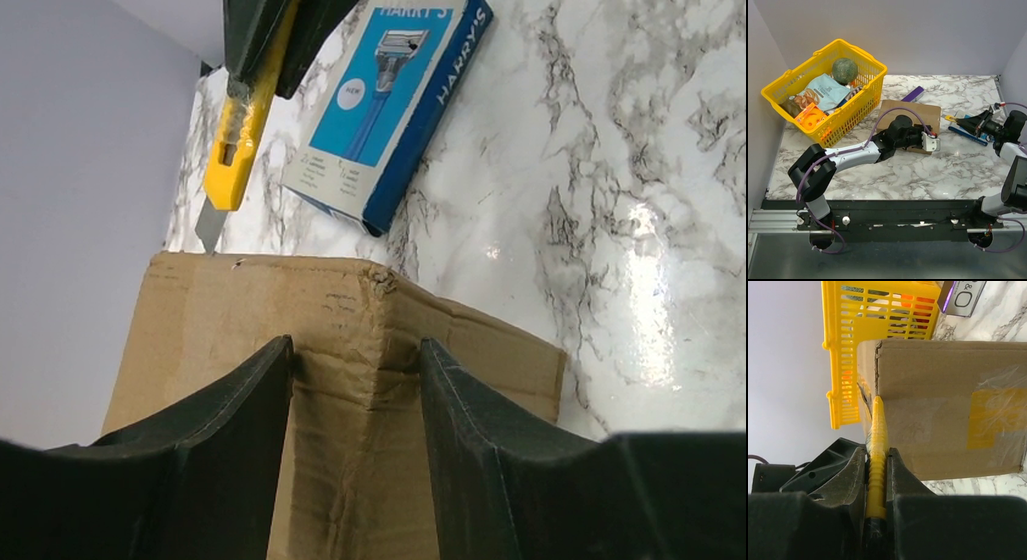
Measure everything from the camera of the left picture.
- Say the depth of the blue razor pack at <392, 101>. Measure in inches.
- 14.9 in.
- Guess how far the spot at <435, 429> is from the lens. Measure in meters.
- 0.113 m.
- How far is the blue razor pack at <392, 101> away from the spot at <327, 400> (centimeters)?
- 29.8 cm.
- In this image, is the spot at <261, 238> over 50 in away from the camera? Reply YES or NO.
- NO.
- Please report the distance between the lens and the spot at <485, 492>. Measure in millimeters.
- 62 mm.
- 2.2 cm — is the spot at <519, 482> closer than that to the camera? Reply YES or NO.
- NO.
